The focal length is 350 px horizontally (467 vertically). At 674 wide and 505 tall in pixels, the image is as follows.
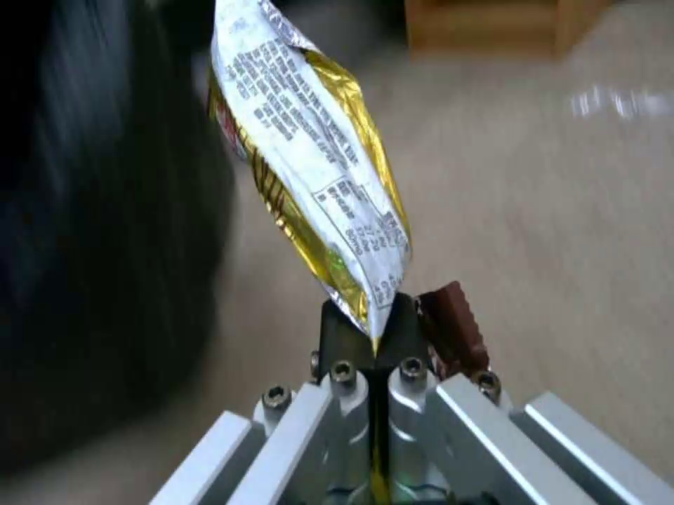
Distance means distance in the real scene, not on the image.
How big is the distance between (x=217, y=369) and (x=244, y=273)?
0.13 metres

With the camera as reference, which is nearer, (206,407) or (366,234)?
(366,234)

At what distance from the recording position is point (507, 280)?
0.39 m

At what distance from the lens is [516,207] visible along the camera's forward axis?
0.46 meters

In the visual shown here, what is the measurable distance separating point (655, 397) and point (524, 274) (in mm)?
138

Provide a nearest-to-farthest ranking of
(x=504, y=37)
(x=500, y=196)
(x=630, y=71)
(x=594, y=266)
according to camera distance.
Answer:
1. (x=594, y=266)
2. (x=500, y=196)
3. (x=630, y=71)
4. (x=504, y=37)

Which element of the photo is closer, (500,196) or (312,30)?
(500,196)

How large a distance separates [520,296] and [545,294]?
0.02 meters

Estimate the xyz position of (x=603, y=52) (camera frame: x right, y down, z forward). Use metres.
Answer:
(0.529, -0.294, 0.686)

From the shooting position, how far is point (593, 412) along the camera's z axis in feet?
0.92

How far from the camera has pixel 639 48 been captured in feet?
2.16

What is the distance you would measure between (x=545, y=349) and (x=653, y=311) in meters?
0.10

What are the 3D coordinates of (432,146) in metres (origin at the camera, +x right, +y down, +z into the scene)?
(0.169, -0.136, 0.618)

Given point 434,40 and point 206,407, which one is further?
point 434,40

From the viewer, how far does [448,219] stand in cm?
48.3

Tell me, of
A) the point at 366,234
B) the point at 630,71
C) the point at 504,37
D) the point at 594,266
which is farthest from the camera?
the point at 504,37

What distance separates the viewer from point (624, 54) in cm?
65.6

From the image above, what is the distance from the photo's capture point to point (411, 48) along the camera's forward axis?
0.99 m

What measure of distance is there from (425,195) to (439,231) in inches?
2.96

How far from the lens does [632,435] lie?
0.868 feet

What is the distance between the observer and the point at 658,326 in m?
0.31

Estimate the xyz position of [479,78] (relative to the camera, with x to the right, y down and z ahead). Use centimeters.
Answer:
(31.0, -27.9, 75.4)

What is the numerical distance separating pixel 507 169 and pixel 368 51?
2.128 feet
